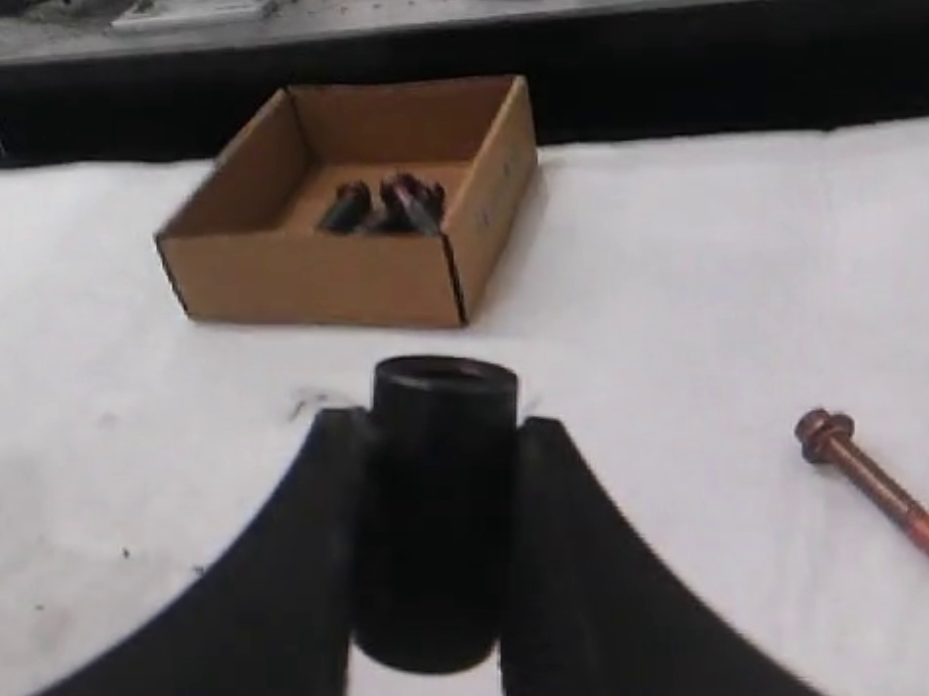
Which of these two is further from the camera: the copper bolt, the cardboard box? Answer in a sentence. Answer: The cardboard box lies farther out.
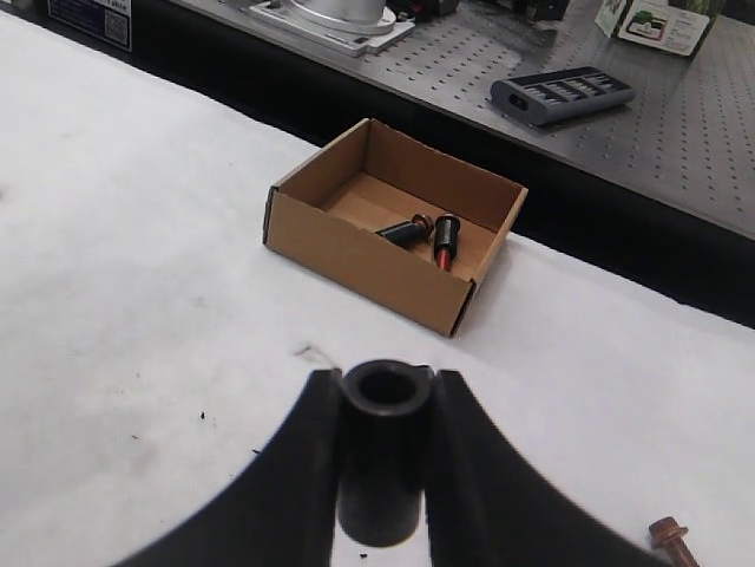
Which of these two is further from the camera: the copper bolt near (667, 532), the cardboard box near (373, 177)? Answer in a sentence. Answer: The cardboard box lies farther out.
